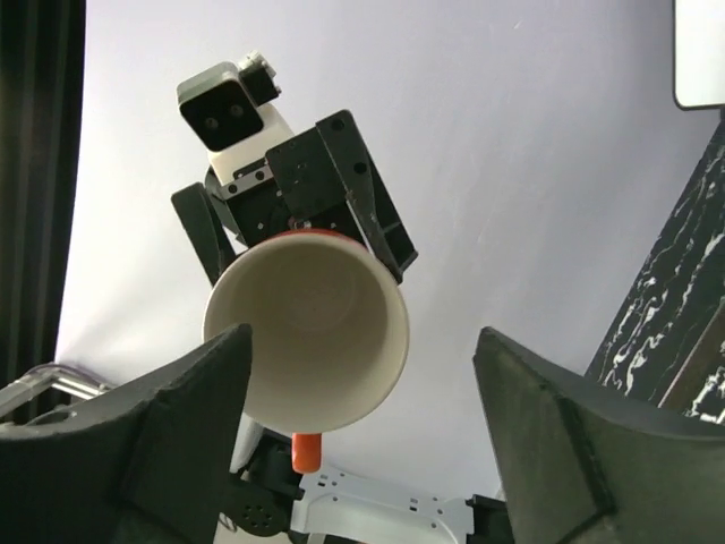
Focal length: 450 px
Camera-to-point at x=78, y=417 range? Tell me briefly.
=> Maybe 7.4 centimetres.
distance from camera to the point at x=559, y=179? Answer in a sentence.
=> The point at x=559, y=179 sits about 65.3 centimetres away.
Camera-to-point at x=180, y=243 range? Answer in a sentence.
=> The point at x=180, y=243 sits about 78.4 centimetres away.
